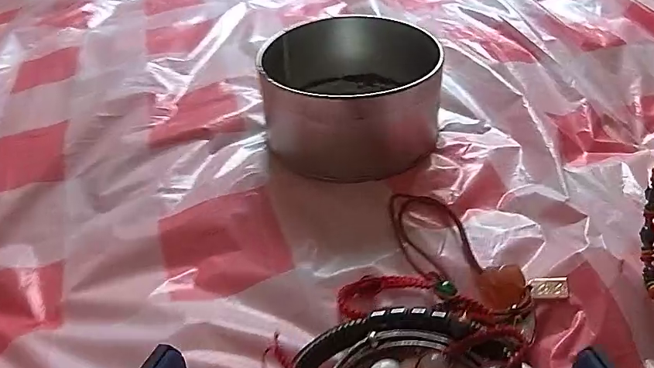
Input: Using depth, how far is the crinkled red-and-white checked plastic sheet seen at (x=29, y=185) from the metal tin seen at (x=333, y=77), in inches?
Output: ~7.6 inches
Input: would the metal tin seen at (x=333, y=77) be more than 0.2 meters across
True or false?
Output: false
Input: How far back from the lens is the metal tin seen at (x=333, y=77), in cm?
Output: ~27.2 centimeters
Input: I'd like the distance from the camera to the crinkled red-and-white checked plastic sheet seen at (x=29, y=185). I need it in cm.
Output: ~22.2 centimeters
